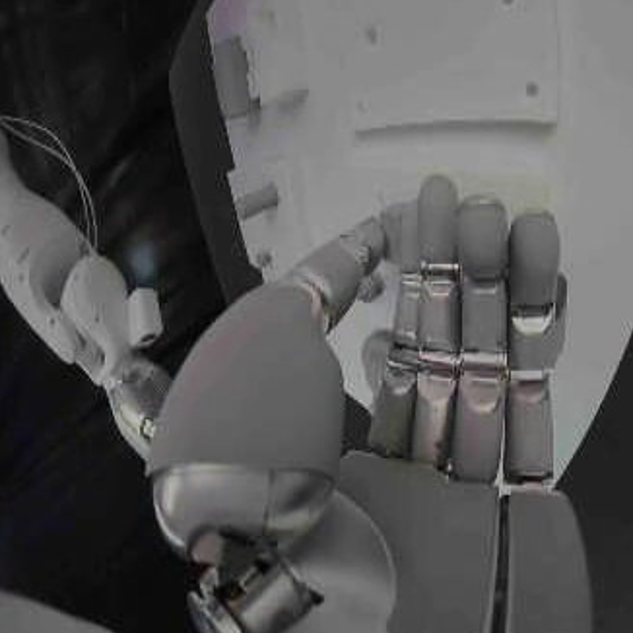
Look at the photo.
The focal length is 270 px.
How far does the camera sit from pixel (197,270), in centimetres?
143.5 cm
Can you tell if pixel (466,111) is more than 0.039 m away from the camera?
yes
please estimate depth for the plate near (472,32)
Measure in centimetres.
6.8 cm
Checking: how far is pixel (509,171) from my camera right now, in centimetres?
8.5 cm
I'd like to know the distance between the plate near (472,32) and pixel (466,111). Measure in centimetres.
2.8 cm
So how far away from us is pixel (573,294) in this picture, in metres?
0.080 m
